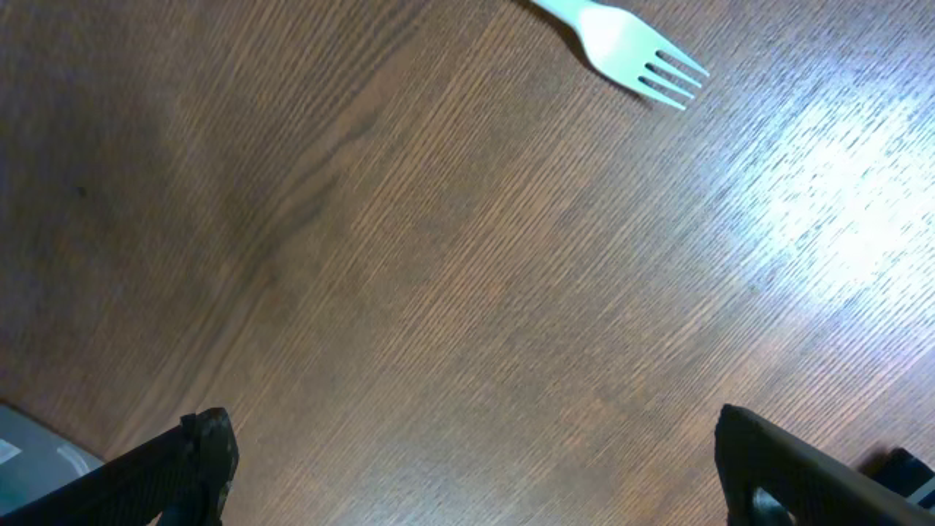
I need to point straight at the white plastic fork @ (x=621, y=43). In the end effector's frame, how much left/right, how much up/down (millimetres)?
You'd move 67 millimetres to the right and 72 millimetres up.
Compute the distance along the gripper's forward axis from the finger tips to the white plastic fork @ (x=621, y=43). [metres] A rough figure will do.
Around 0.15 metres forward.
